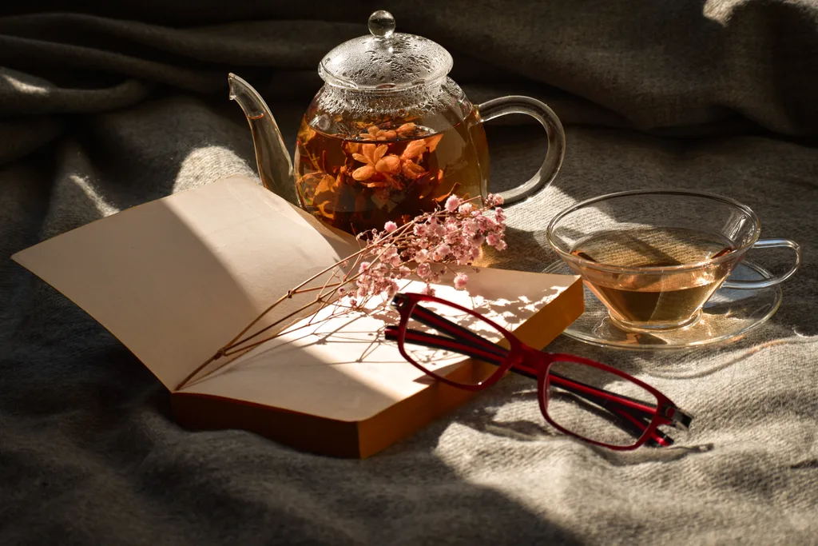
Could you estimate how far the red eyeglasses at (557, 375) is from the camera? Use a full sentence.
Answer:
Seen from the camera, the red eyeglasses at (557, 375) lies at a depth of 56.2 cm.
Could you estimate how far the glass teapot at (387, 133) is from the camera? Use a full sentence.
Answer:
Seen from the camera, the glass teapot at (387, 133) lies at a depth of 65.9 cm.
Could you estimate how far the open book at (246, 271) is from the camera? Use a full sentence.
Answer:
Seen from the camera, the open book at (246, 271) lies at a depth of 63.1 cm.
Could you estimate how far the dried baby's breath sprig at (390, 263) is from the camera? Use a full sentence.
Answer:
Seen from the camera, the dried baby's breath sprig at (390, 263) lies at a depth of 62.4 cm.
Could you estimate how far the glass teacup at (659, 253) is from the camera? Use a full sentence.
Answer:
Seen from the camera, the glass teacup at (659, 253) lies at a depth of 63.6 cm.
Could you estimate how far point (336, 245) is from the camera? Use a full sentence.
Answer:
Seen from the camera, point (336, 245) lies at a depth of 66.5 cm.
